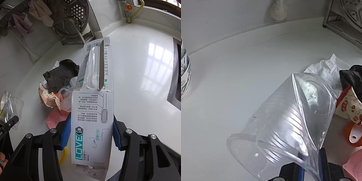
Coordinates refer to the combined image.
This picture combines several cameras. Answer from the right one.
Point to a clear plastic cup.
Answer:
(284, 126)

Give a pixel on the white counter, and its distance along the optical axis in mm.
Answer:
(211,141), 223 mm

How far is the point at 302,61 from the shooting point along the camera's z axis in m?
0.350

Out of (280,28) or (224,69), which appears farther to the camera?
(280,28)

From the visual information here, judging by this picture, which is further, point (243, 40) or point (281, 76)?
point (243, 40)

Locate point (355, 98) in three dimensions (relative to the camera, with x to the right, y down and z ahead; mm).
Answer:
(113, 9, 186)

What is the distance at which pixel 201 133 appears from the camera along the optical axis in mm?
233

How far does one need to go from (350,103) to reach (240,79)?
215 millimetres

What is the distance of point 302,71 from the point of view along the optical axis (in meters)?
0.326

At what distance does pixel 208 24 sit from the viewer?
1.023 feet

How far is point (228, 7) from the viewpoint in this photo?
31.3 cm

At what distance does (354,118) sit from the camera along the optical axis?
17.7 cm

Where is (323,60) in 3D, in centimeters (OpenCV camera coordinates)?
(11.5, -7.0, 33.2)

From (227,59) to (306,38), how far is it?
0.762 ft

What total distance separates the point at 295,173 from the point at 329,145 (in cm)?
15.3

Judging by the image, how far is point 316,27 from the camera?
0.485 meters

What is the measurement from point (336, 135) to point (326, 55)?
0.226 m

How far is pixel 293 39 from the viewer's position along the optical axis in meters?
0.421

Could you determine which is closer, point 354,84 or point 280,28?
point 354,84
